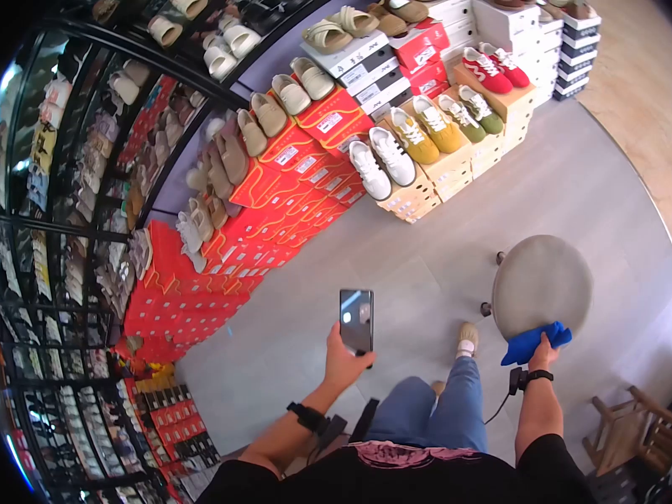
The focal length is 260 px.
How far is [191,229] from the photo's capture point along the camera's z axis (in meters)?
1.080

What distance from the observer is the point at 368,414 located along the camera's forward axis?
0.556 meters

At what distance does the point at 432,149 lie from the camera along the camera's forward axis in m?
0.722

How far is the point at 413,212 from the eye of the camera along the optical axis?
1076mm

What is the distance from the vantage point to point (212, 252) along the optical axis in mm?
1118

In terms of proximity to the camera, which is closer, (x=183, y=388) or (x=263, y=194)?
(x=263, y=194)

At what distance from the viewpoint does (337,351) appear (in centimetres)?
46.8

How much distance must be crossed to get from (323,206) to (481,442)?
113.1cm

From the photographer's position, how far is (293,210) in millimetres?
1154

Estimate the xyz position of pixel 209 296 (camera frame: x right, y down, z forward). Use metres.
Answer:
(-0.766, 0.261, 1.415)

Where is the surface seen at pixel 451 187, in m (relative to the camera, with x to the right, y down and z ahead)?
(0.502, -0.284, 1.023)

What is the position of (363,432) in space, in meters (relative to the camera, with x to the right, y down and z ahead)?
(0.054, 0.401, 0.470)

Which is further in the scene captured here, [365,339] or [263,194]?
[263,194]

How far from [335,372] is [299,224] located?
0.929m

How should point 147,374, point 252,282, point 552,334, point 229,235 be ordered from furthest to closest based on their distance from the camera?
point 147,374 → point 252,282 → point 229,235 → point 552,334

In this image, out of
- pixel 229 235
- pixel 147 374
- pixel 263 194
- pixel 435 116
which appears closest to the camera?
pixel 435 116

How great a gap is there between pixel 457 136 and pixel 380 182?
0.296m

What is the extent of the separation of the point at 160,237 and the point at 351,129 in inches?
40.10

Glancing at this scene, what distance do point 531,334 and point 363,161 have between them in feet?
2.321

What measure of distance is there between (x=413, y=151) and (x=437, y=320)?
28.28 inches

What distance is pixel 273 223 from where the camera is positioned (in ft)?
3.776

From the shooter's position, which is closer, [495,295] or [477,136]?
[495,295]

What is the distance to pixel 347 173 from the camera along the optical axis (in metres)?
1.130
